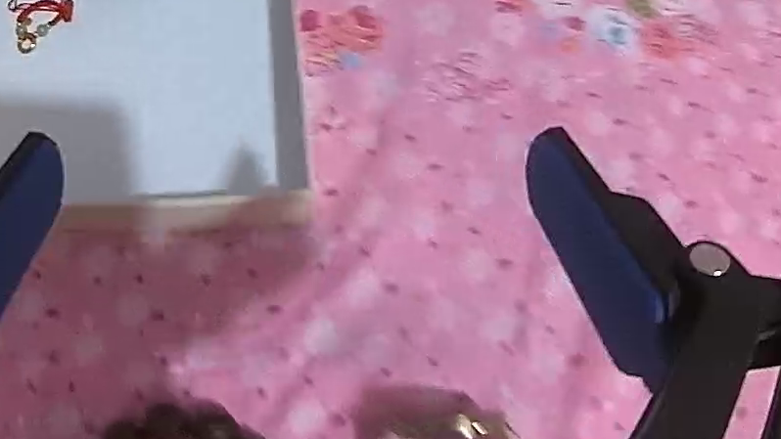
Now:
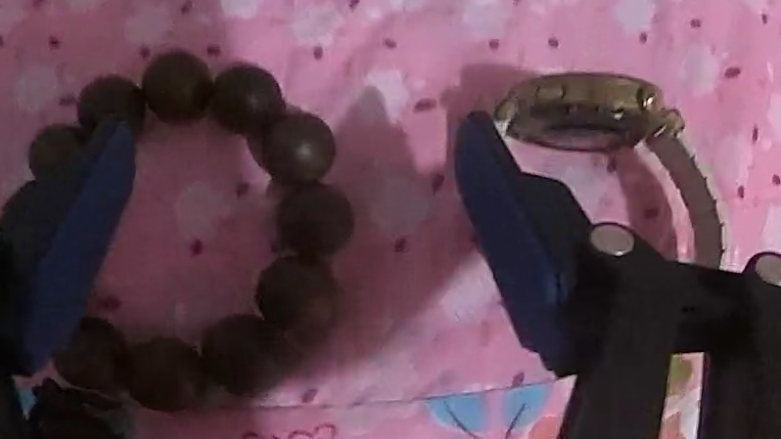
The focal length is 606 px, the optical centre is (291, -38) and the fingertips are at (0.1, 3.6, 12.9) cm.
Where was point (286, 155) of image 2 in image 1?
out of view
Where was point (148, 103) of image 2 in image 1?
[149, 435]
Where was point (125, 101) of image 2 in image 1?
[134, 437]
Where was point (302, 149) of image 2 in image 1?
out of view
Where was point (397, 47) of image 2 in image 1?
[315, 383]
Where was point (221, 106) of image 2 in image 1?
[198, 434]
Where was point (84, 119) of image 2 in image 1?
out of view
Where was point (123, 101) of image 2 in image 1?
[132, 437]
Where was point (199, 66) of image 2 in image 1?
[179, 412]
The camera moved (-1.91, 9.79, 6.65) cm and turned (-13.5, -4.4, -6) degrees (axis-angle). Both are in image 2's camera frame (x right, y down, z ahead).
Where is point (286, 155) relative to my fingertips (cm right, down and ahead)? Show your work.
Same point in image 1: out of view, so can't triangulate
Depth ≈ 14.5 cm
Right of the camera ≈ -0.1 cm
Down from the camera ≈ 4.8 cm
Offset = (right, down, depth) - fingertips = (-0.1, 4.8, 14.5) - (0.1, 3.6, 12.9) = (-0.2, 1.2, 1.6) cm
Between the fingers? maybe
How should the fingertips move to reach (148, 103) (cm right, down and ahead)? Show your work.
Same point in image 1: (149, 435)
Lens distortion: too large to triangulate
Depth ≈ 15.9 cm
Right of the camera ≈ -3.9 cm
Down from the camera ≈ 3.8 cm
Offset = (right, down, depth) - fingertips = (-3.9, 3.8, 15.9) - (0.1, 3.6, 12.9) = (-4.0, 0.2, 3.0) cm
Between the fingers? no
